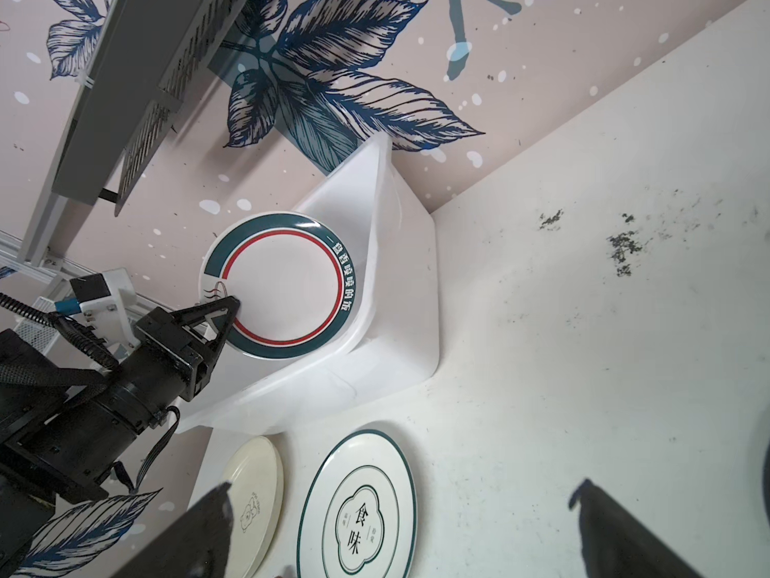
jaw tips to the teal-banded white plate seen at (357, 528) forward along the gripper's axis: 17.5 cm
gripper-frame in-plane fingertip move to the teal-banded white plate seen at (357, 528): 5.0 cm left, then 28.7 cm down
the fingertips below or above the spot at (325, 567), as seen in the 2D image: above
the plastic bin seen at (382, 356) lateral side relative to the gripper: left
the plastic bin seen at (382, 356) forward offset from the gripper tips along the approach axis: 22.7 cm
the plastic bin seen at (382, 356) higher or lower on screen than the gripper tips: higher
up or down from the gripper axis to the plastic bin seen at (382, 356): down
